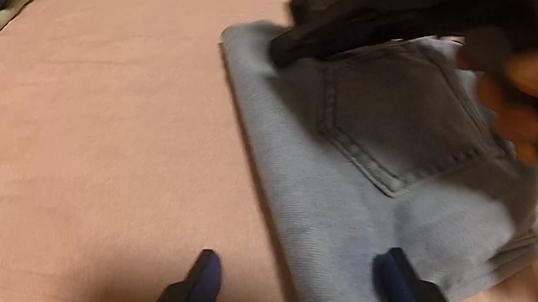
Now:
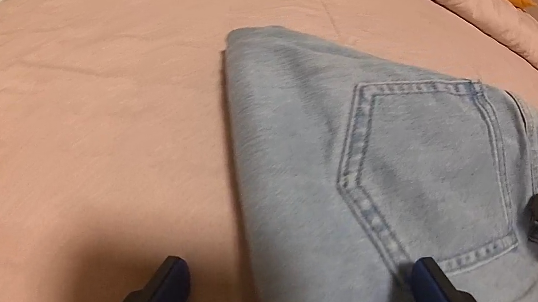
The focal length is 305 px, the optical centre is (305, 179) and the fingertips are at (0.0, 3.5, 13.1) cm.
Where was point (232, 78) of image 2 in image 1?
[233, 61]
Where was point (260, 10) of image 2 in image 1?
[248, 10]
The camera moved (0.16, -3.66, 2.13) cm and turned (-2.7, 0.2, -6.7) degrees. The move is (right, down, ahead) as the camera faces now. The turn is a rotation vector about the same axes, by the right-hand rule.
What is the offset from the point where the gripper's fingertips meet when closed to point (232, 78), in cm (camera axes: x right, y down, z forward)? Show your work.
Match in image 1: (233, 61)
Lens distortion: too large to triangulate
Depth ≈ 13.4 cm
Right of the camera ≈ -3.4 cm
Down from the camera ≈ -4.7 cm
Offset = (right, down, depth) - fingertips = (-3.4, -4.7, 13.4) - (0.0, 3.5, 13.1) = (-3.4, -8.2, 0.3) cm
Is that point where the fingertips would close? no
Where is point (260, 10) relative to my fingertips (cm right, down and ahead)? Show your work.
Match in image 1: (248, 10)
Lens distortion: too large to triangulate
Depth ≈ 21.3 cm
Right of the camera ≈ -3.5 cm
Down from the camera ≈ -13.3 cm
Offset = (right, down, depth) - fingertips = (-3.5, -13.3, 21.3) - (0.0, 3.5, 13.1) = (-3.5, -16.8, 8.2) cm
Is that point where the fingertips would close? no
